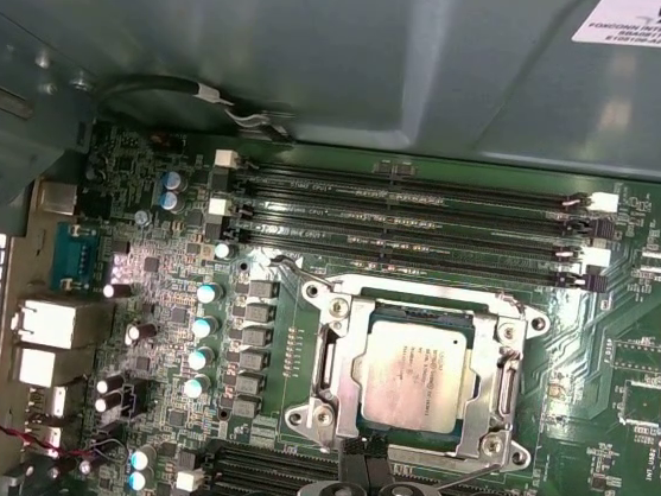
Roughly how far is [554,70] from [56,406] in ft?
0.728

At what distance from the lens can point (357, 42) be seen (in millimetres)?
115

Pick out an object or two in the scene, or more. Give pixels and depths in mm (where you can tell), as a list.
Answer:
- thin wire locking lever [290,264]
- cpu cover [507,379]: 186 mm

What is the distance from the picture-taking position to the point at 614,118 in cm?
13.6

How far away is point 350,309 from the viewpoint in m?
0.195

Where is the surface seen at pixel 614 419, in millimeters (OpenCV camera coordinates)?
(115, 69, 187)

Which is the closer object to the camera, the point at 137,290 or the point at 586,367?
the point at 586,367

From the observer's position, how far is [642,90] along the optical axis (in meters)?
0.115

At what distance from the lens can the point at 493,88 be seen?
12.7cm

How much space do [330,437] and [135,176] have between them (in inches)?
5.71

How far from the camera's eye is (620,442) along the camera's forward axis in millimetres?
187

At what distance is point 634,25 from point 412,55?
0.152 ft

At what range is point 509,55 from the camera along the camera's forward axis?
10.8 cm

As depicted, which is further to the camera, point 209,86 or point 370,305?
point 370,305

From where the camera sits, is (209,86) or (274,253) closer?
(209,86)

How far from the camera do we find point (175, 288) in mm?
210

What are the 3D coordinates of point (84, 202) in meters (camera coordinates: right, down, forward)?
(-0.105, -0.019, 0.199)

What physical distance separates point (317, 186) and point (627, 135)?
114 millimetres
